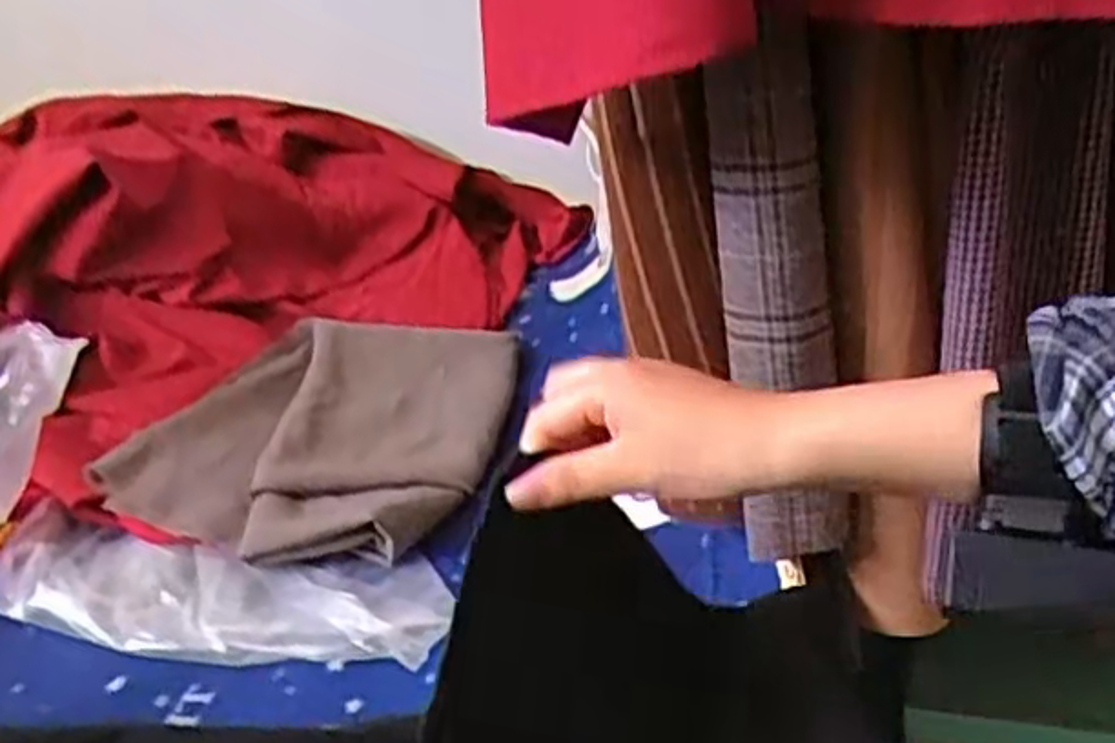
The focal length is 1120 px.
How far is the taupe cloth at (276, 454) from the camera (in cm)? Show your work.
Endpoints: (88, 465), (475, 492)
Real size: about 30.2 cm
Apparent size = sqrt((475 - 88)^2 + (492 - 465)^2) = 388 px
Distance from the camera = focal length * real size / apparent size = 1120 * 30.2 / 388 = 87.2 cm
